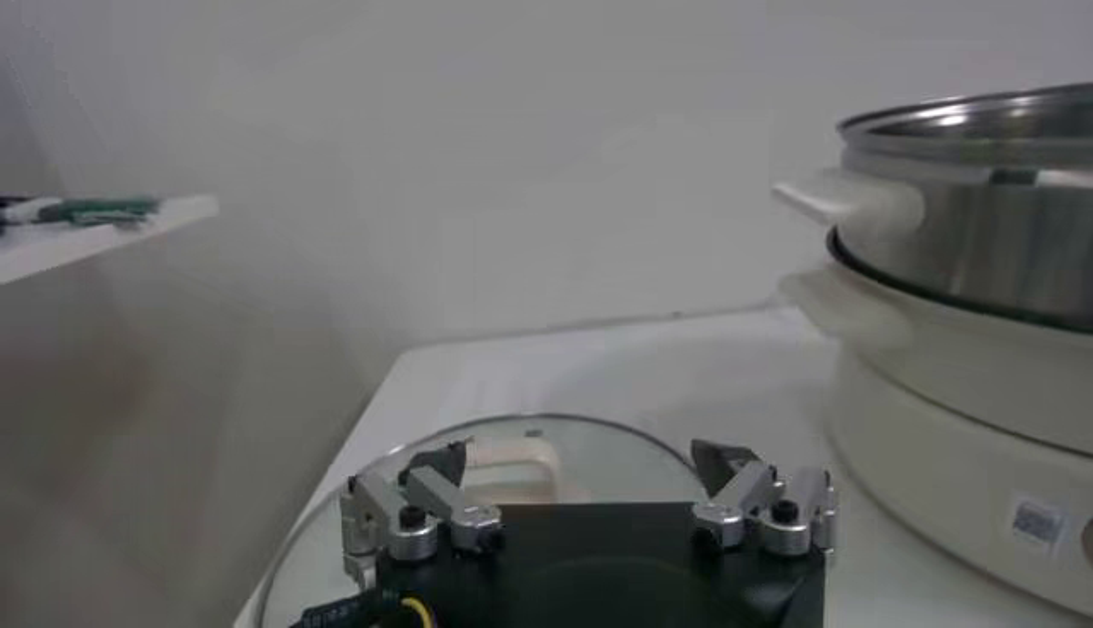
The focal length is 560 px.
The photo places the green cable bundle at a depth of 44.7 centimeters.
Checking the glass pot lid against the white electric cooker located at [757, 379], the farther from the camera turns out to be the white electric cooker.
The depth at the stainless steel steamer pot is 23.1 centimeters.
